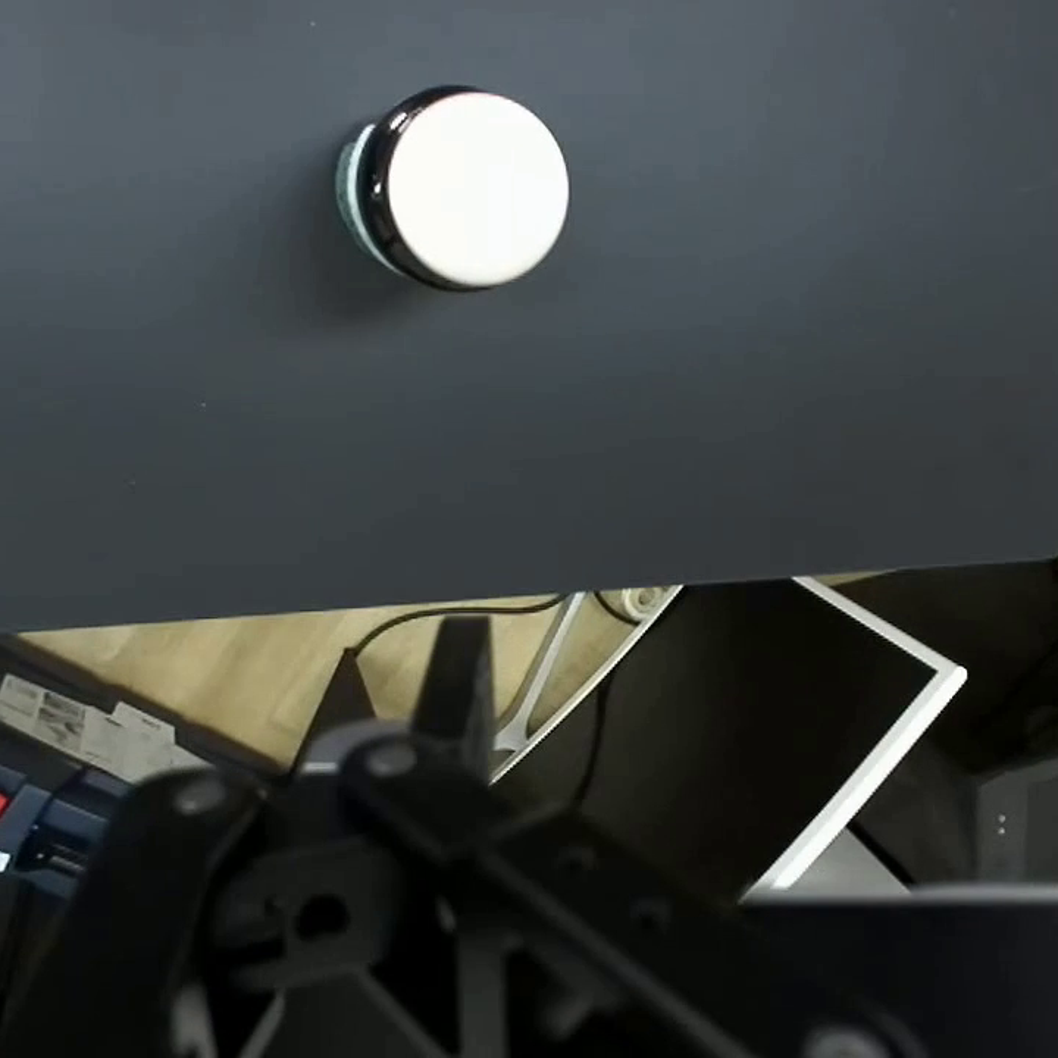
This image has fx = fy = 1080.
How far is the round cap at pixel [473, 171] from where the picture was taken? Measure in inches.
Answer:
12.4 inches
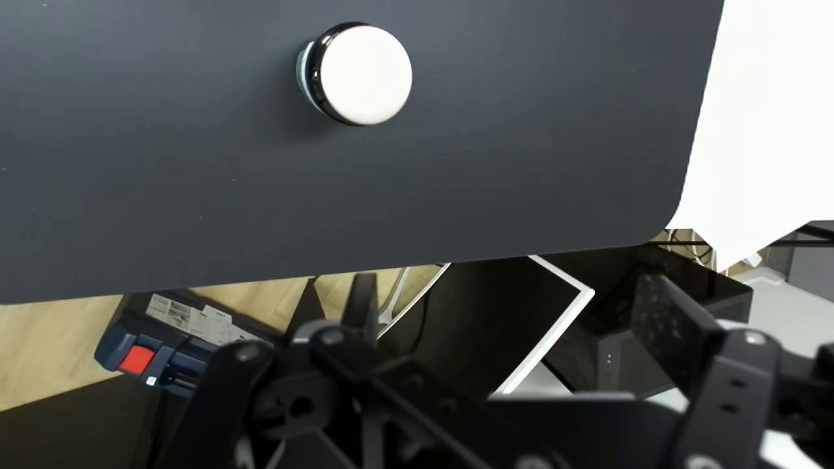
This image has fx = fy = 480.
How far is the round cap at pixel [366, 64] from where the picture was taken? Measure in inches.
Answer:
10.8 inches
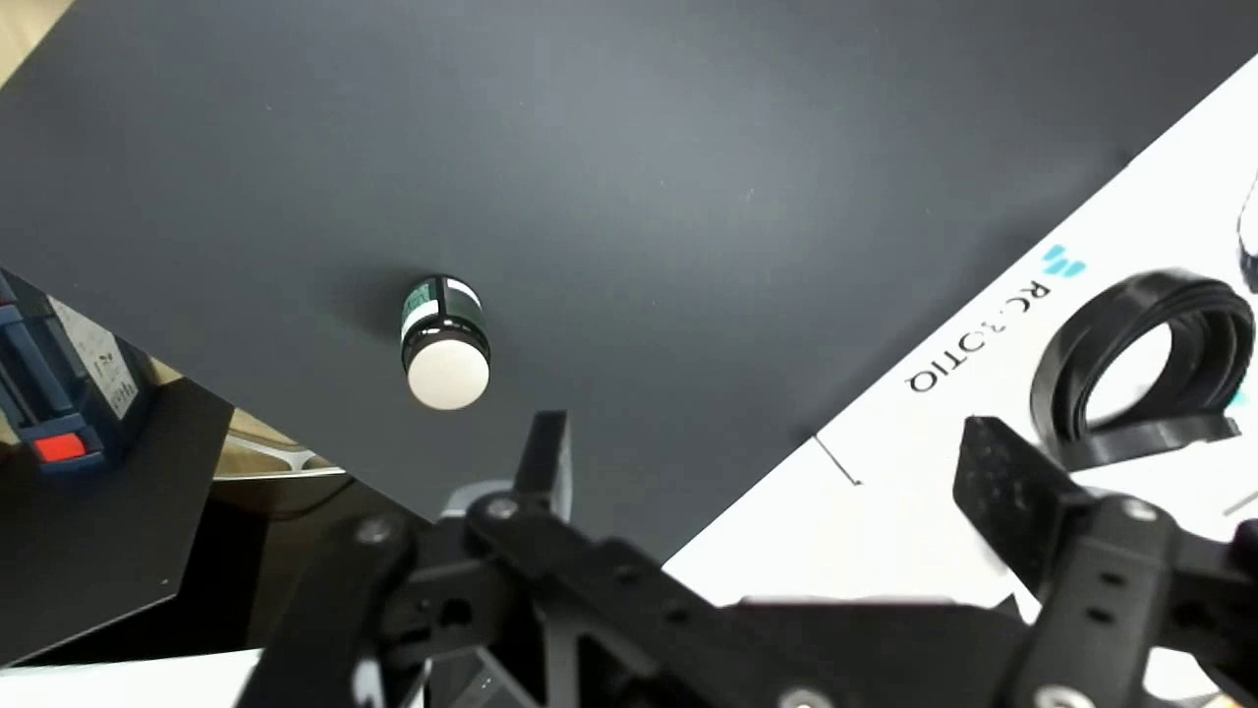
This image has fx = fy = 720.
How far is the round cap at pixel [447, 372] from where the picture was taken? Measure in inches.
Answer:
19.5 inches
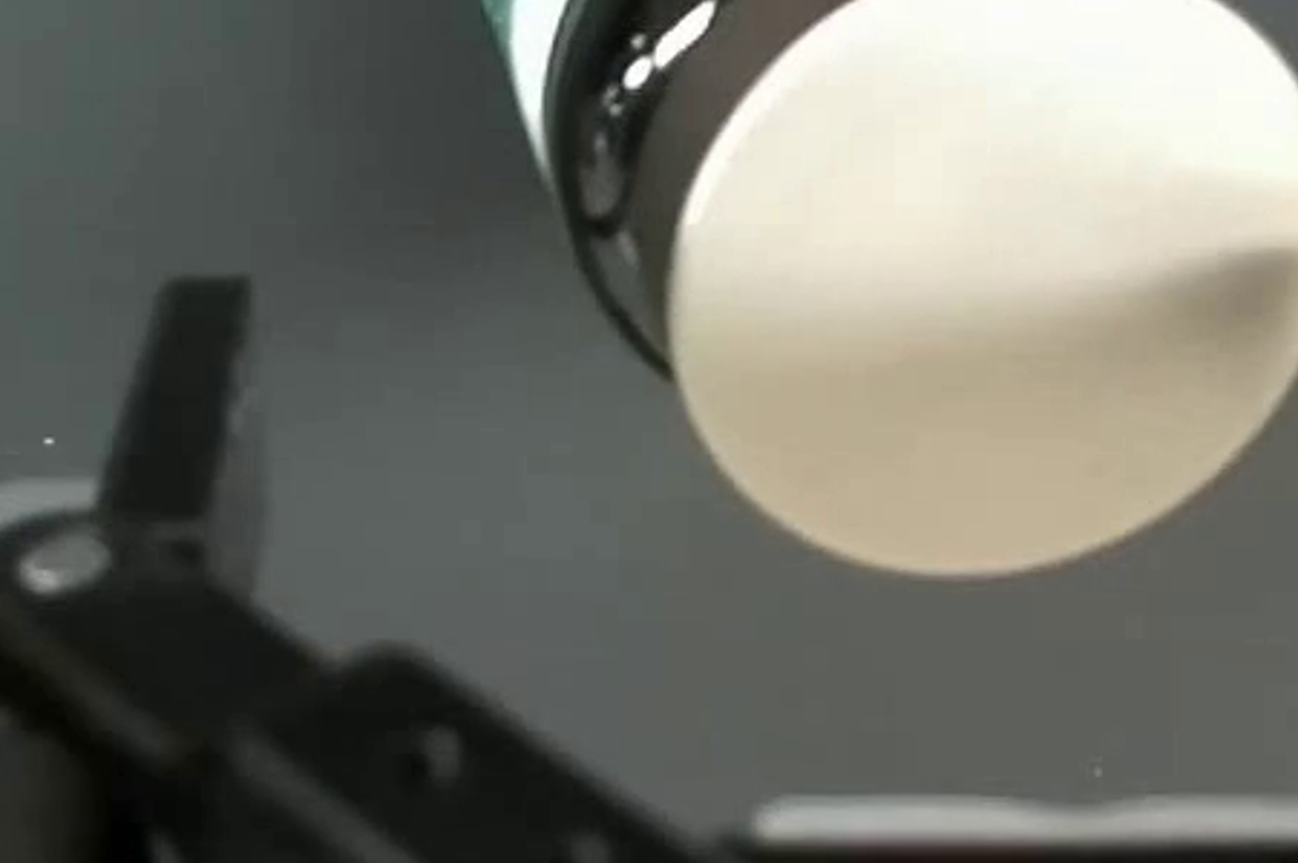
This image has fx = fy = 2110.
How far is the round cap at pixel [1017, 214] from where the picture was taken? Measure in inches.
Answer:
6.4 inches
